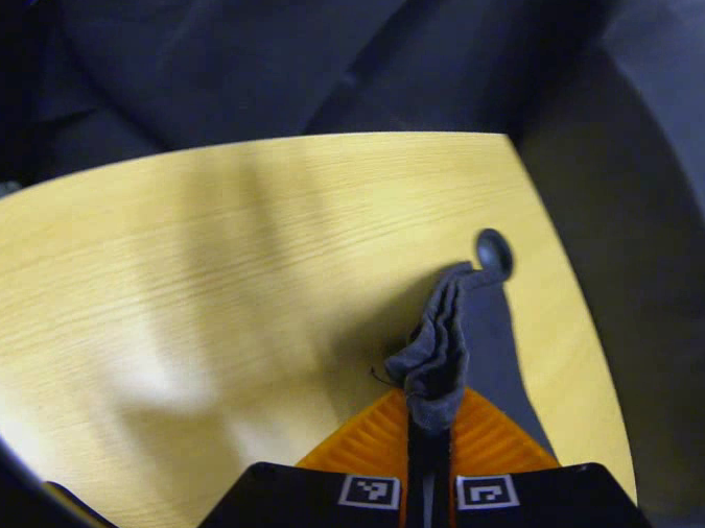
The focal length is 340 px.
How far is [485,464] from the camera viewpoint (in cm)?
7.6

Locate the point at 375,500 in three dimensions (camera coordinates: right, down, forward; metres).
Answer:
(0.001, 0.061, 0.059)

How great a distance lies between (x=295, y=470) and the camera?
73 millimetres

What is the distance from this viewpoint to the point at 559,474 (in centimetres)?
5.5

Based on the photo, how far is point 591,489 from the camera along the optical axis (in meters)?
0.04

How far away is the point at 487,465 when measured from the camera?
76mm

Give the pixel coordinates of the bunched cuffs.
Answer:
(435, 357)

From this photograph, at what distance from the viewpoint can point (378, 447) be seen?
9.3 centimetres

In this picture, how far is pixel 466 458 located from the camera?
0.08 metres

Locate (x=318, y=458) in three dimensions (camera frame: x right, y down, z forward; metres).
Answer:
(-0.015, 0.068, 0.088)

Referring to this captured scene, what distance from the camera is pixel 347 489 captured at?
6.4cm
